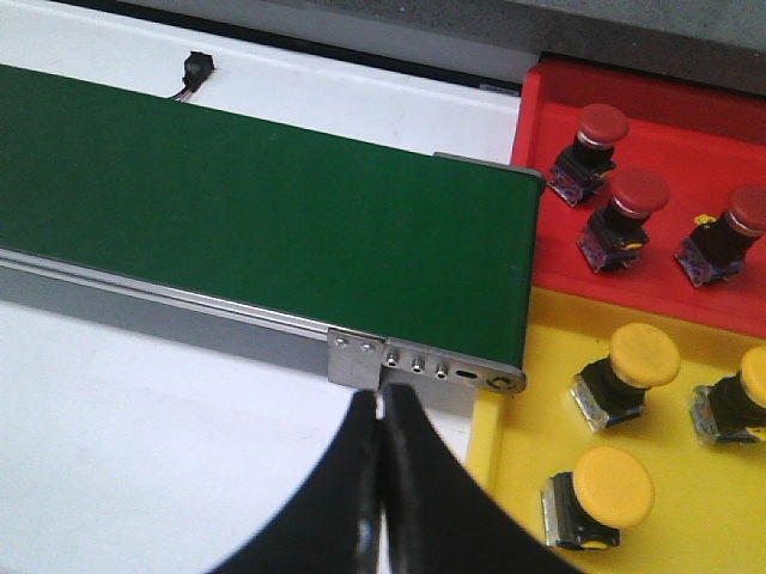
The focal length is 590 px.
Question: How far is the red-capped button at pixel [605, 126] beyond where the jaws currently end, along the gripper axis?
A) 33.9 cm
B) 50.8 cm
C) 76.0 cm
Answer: A) 33.9 cm

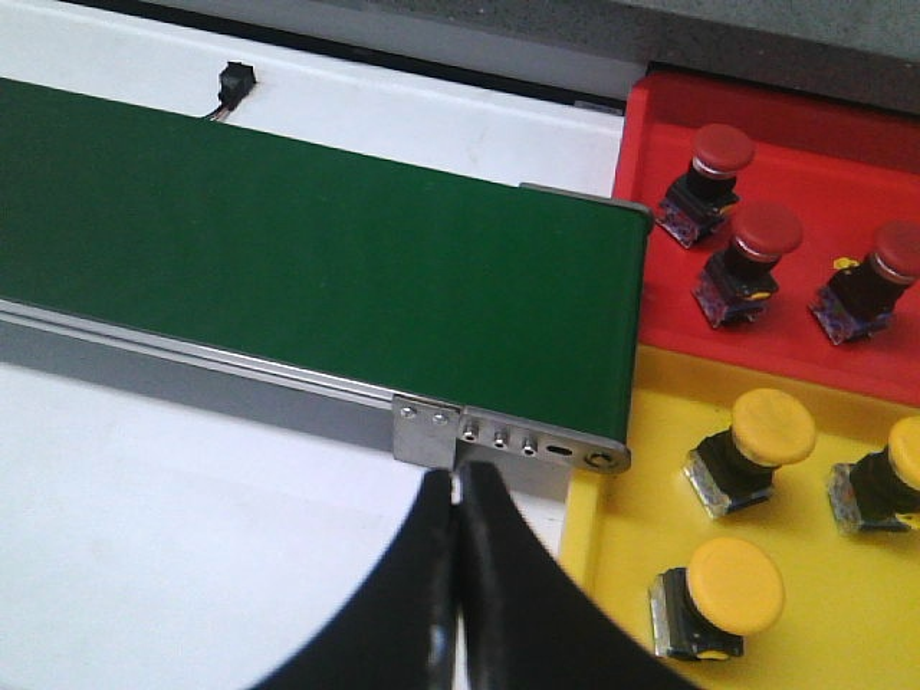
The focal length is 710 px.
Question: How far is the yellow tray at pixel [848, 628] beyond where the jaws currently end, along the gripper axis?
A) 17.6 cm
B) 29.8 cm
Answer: A) 17.6 cm

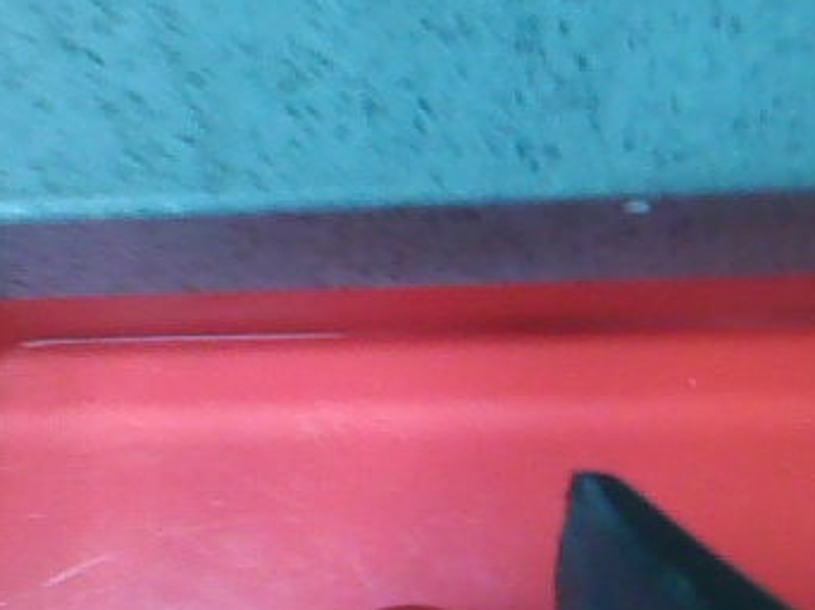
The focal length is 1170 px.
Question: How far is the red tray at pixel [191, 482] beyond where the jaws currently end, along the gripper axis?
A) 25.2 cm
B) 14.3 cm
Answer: B) 14.3 cm

